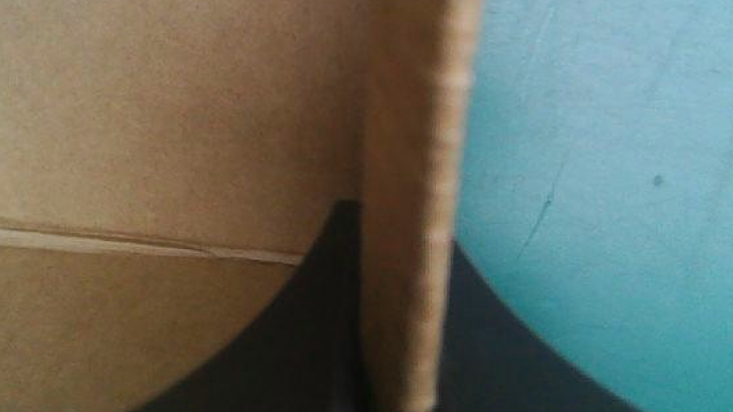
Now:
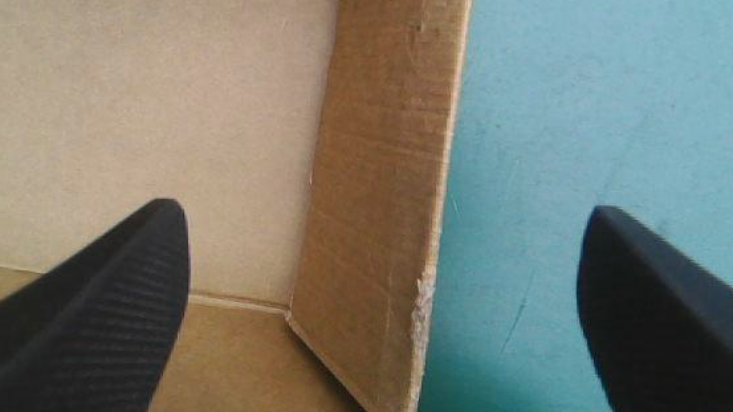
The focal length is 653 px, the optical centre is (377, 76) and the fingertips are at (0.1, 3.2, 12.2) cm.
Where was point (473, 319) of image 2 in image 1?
[483, 219]
